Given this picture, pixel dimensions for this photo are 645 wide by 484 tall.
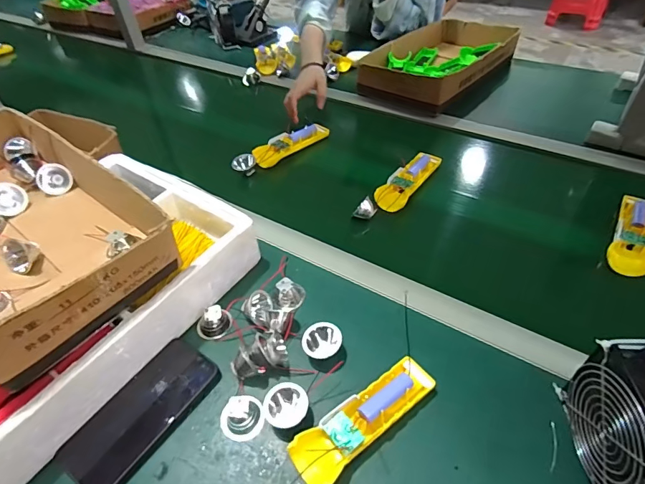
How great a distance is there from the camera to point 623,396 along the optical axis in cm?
33.2

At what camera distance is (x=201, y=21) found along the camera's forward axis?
50.72 inches

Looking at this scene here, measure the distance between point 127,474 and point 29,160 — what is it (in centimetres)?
46.7

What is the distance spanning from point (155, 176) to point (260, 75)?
0.52m

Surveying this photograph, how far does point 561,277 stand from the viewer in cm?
120.2

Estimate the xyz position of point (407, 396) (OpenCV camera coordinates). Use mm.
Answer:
(89, 162, 429)

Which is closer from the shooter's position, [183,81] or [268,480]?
[268,480]

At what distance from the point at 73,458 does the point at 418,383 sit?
364mm

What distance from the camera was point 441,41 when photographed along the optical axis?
1.11 meters

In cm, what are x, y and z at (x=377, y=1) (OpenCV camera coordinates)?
(13.5, -59.4, 99.2)

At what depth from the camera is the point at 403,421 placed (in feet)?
1.39

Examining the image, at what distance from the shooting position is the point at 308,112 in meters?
1.17

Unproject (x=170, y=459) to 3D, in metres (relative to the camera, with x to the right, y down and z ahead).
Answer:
(-0.155, 0.221, 0.414)

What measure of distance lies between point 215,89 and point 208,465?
1.10 metres

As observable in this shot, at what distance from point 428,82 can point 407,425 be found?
667mm

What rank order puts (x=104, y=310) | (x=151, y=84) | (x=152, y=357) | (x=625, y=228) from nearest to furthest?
(x=104, y=310) < (x=152, y=357) < (x=625, y=228) < (x=151, y=84)

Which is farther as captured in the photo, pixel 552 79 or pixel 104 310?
pixel 552 79

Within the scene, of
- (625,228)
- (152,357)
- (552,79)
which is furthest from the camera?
(552,79)

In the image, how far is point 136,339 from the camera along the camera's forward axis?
0.45 metres

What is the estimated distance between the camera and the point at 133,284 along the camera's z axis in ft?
1.44

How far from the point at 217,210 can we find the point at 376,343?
0.28 metres

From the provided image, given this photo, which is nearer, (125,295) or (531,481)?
(531,481)

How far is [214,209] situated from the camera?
1.853 feet
